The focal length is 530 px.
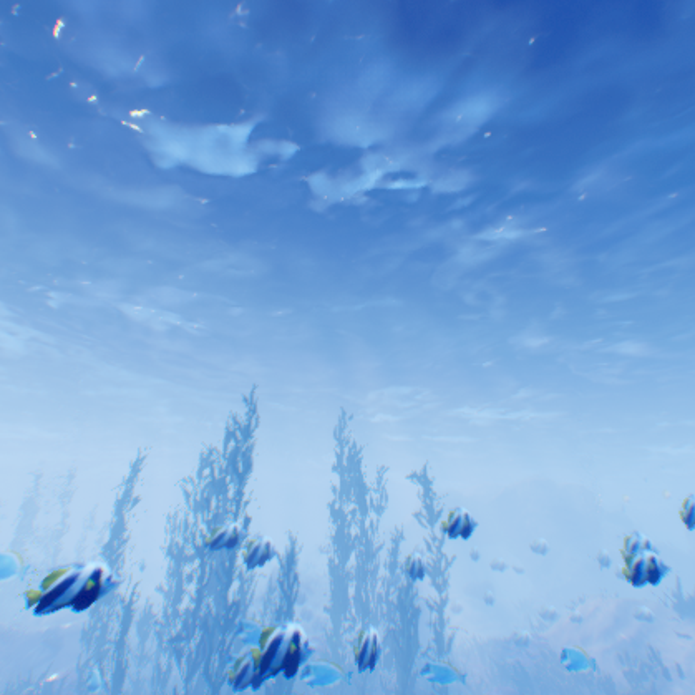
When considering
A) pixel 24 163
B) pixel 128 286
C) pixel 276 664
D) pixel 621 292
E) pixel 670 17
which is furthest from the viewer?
pixel 128 286

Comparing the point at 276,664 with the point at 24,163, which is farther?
the point at 24,163

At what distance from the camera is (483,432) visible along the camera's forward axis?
41456 millimetres

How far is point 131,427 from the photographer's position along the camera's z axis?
44362 mm

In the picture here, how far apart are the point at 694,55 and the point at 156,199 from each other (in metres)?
12.0

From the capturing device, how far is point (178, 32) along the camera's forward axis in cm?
846

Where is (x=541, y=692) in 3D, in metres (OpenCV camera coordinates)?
(6.57, 11.36, 19.36)

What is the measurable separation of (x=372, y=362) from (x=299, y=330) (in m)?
5.08

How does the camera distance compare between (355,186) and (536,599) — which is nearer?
(355,186)

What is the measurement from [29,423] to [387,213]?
41.7 m

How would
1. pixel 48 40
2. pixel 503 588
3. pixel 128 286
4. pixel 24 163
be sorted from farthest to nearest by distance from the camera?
pixel 503 588 > pixel 128 286 > pixel 24 163 > pixel 48 40

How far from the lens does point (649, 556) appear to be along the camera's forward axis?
6372 millimetres

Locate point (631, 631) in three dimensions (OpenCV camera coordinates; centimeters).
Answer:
(997, 971, 1975)

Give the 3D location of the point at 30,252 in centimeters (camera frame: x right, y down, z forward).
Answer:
(-970, -302, 1641)

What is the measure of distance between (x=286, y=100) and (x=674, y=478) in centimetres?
7187

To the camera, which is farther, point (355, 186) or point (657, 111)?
point (355, 186)

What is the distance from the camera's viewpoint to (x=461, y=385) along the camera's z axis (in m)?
29.1

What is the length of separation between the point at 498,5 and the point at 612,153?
476 cm

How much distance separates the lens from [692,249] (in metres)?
14.5

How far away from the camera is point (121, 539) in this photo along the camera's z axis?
56.6 ft

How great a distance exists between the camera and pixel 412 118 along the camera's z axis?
1011cm

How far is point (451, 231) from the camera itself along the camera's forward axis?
556 inches

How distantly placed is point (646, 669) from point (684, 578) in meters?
23.6
